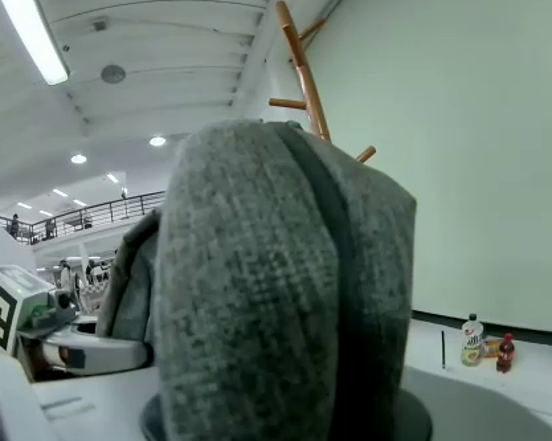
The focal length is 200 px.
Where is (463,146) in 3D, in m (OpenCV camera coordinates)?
(0.757, -0.337, 0.619)

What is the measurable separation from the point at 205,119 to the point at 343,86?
1914 millimetres

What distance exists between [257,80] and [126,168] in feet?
18.254

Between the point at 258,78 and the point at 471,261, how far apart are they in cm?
227.9

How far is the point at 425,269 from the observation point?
841 millimetres

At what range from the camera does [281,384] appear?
0.139 ft

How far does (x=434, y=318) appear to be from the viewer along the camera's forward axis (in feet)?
2.724

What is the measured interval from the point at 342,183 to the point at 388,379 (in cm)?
6.7

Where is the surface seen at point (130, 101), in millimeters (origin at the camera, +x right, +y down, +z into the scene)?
(-1652, -1404, 1908)

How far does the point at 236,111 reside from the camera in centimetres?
255.0

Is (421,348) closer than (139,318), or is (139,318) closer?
(139,318)

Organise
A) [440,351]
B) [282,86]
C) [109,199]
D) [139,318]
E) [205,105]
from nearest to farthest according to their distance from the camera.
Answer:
[139,318] < [440,351] < [282,86] < [205,105] < [109,199]

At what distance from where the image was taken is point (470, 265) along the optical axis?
62.6 cm

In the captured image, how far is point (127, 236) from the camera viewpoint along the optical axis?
184 mm

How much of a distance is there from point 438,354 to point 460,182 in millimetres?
778

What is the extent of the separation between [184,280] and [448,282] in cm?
110.7

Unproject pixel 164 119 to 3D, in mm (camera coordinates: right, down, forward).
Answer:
(-1428, -1326, 2352)

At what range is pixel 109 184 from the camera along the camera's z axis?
4.975m

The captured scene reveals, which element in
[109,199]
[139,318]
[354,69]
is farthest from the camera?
[109,199]

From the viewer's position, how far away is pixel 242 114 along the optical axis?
2.475m

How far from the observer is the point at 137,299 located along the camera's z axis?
0.569ft

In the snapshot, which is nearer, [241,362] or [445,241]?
[241,362]

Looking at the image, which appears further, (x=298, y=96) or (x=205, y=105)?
(x=205, y=105)
